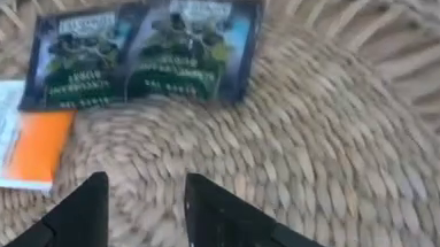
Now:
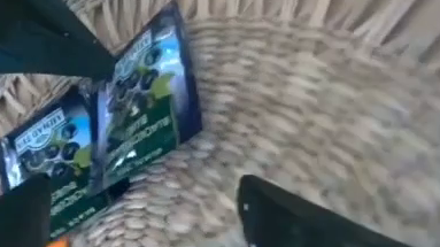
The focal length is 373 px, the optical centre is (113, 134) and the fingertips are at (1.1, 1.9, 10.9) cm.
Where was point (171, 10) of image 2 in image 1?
[254, 6]
